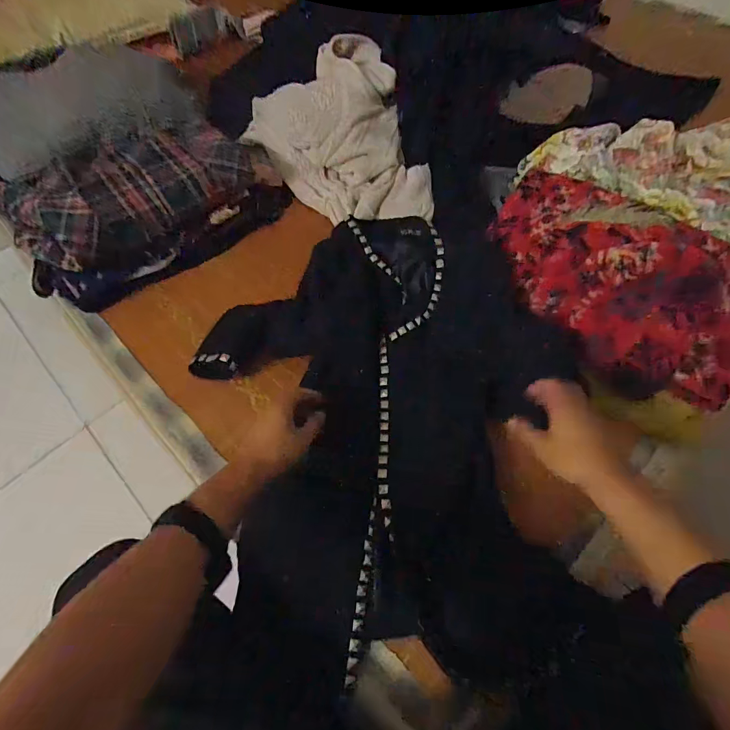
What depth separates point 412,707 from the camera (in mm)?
495

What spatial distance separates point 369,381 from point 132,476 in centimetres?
72.1

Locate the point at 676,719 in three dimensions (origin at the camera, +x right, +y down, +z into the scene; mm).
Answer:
(282, 321, 386)

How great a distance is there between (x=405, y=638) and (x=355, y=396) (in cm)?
32.3

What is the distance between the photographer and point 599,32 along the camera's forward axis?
1164mm

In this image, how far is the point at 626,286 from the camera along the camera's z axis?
593 millimetres

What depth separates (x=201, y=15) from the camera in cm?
117.1

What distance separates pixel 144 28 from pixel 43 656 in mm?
1491

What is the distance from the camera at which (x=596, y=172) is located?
80.0cm

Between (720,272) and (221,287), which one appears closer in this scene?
(720,272)

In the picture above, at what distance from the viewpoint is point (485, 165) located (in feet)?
3.099

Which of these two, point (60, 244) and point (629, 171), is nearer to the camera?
point (60, 244)

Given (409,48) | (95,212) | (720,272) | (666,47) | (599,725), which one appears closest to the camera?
(599,725)

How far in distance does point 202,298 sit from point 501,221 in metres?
0.570

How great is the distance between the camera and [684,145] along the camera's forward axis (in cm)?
89.3

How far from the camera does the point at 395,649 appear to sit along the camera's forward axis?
1.706ft

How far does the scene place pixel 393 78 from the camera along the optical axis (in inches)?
35.13

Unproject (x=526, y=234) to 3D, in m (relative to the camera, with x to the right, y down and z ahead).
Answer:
(0.272, -0.221, 0.719)

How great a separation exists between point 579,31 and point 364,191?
890 millimetres

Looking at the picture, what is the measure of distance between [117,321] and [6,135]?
1.985 ft

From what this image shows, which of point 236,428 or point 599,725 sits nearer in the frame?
point 599,725

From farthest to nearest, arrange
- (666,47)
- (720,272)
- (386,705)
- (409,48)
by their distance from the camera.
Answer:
(666,47), (409,48), (720,272), (386,705)

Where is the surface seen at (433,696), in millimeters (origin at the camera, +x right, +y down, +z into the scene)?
(80, 388, 499)
